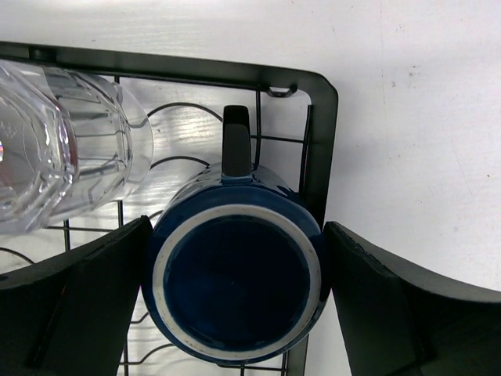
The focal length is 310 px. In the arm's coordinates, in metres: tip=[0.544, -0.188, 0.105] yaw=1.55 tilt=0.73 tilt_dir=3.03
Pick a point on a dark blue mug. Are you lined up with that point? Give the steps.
Dark blue mug: pixel (237, 286)
Going straight down, the gripper lands at: (237, 226)
Error right in the picture ≈ -0.001 m
Error up in the picture ≈ -0.020 m
Picture right, in the arm's axes = (cos(yaw), sin(yaw)) = (cos(1.55), sin(1.55)) = (0.021, 1.000)
Picture up, in the arm's axes = (-sin(yaw), cos(yaw)) = (-1.000, 0.021)
Move = error right × picture right + error up × picture up = -0.001 × (0.021, 1.000) + (-0.020) × (-1.000, 0.021) = (0.020, -0.001) m
Goal = tip + move = (0.544, -0.188) + (0.020, -0.001) = (0.564, -0.189) m
Distance to move = √(0.020² + (-0.001)²) = 0.02002 m
Lined up (within 0.02 m)? 0.02002 ≥ 0.02, so no
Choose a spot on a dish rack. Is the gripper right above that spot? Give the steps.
Dish rack: pixel (183, 93)
Going straight down, the gripper lands at: (237, 226)
Error right in the picture ≈ -0.032 m
Error up in the picture ≈ 0.070 m
Picture right, in the arm's axes = (cos(yaw), sin(yaw)) = (cos(1.55), sin(1.55)) = (0.021, 1.000)
Picture up, in the arm's axes = (-sin(yaw), cos(yaw)) = (-1.000, 0.021)
Move = error right × picture right + error up × picture up = -0.032 × (0.021, 1.000) + 0.070 × (-1.000, 0.021) = (-0.071, -0.031) m
Goal = tip + move = (0.544, -0.188) + (-0.071, -0.031) = (0.473, -0.219) m
Distance to move = √((-0.071)² + (-0.031)²) = 0.077 m
Lined up (within 0.02 m)? 0.077 ≥ 0.02, so no
